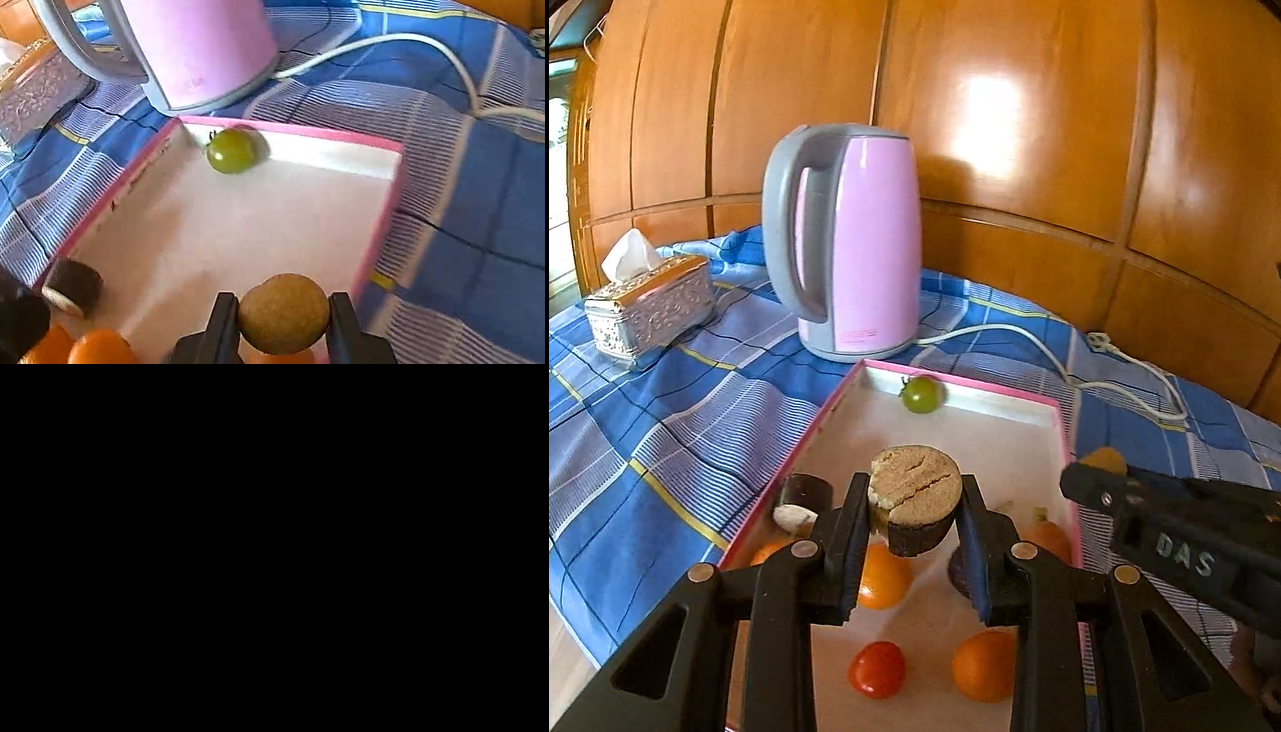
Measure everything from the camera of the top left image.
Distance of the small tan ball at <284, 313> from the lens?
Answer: About 103 millimeters from the camera.
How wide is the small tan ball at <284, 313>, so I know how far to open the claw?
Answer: Close to 26 millimeters.
